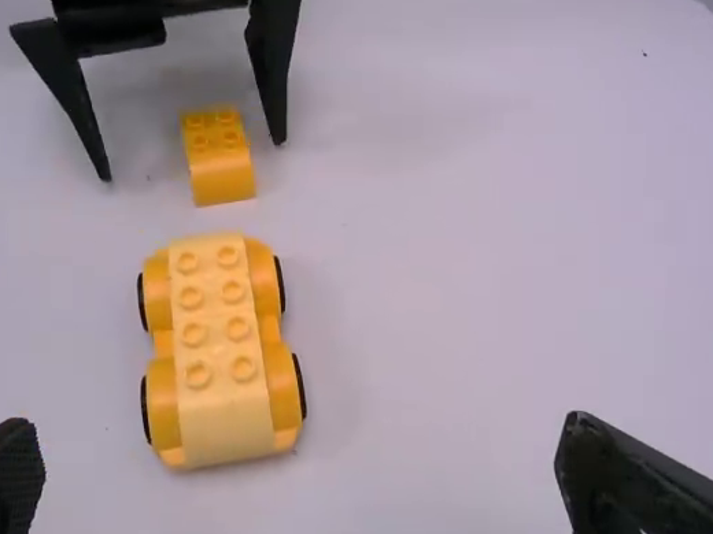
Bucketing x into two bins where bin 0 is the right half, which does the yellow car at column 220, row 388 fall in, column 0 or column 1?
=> Column 1
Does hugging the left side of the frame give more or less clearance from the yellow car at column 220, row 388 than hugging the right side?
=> Less
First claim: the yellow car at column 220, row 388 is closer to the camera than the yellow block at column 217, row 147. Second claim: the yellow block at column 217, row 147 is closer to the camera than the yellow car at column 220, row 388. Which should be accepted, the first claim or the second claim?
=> The first claim
